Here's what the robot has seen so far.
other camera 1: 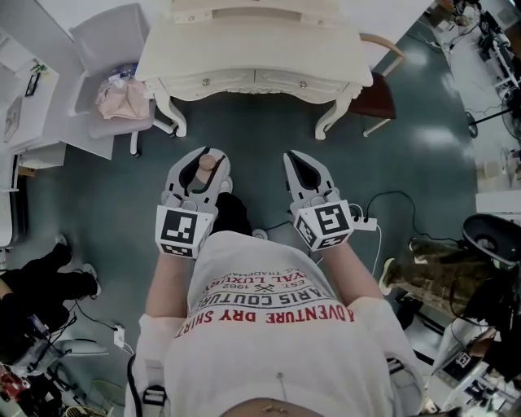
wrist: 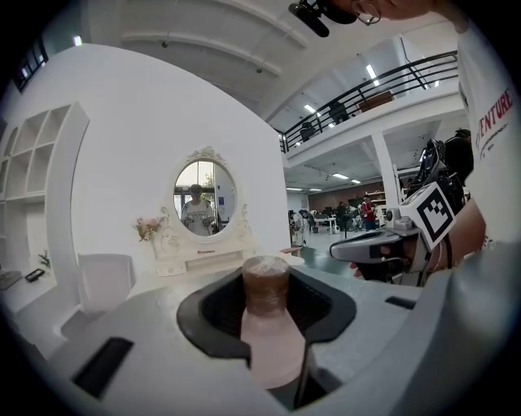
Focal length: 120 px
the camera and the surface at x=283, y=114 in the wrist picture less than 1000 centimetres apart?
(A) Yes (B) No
(A) Yes

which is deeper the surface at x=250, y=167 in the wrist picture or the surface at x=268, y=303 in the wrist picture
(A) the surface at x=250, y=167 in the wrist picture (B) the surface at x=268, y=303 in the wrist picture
(A) the surface at x=250, y=167 in the wrist picture

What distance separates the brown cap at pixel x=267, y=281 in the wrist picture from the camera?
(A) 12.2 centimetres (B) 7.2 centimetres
(B) 7.2 centimetres

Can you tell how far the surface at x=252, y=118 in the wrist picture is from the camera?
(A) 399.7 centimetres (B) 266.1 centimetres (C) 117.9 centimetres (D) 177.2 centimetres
(C) 117.9 centimetres

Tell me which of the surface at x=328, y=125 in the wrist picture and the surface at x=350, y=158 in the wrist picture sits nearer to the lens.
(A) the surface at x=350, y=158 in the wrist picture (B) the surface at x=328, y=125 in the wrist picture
(B) the surface at x=328, y=125 in the wrist picture

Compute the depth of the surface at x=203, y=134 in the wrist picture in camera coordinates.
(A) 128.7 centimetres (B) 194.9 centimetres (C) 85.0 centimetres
(C) 85.0 centimetres

